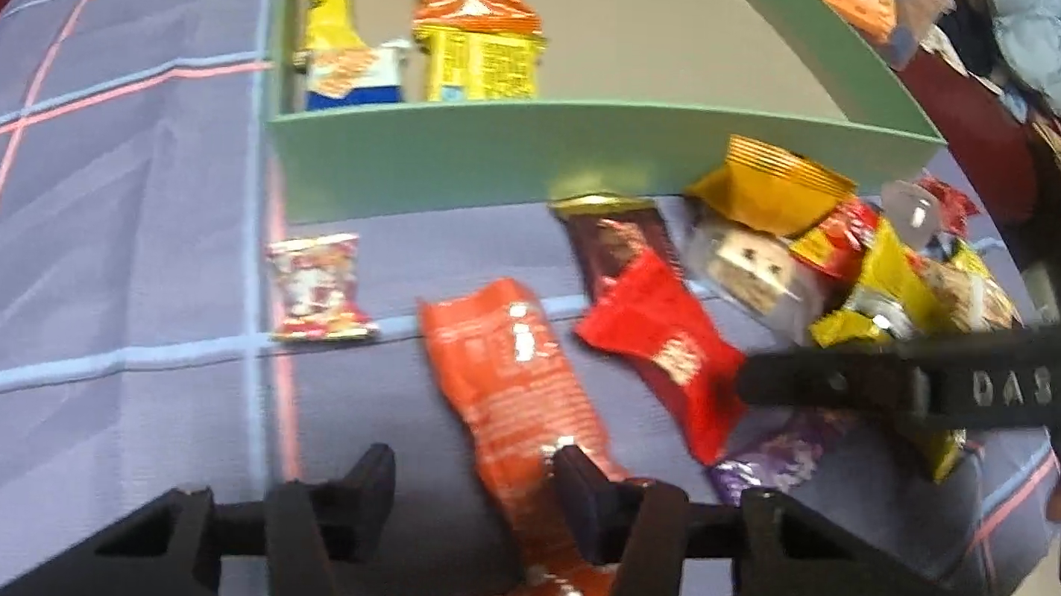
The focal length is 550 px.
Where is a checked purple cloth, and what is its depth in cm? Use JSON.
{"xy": [94, 262], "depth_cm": 19.4}
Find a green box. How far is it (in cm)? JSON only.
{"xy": [541, 158], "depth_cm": 21.1}
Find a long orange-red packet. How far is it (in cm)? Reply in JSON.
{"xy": [511, 366], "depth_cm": 18.0}
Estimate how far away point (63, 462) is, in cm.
15.6
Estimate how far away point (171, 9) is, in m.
0.284
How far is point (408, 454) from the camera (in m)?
0.178
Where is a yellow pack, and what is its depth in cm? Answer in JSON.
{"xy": [482, 61], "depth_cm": 24.4}
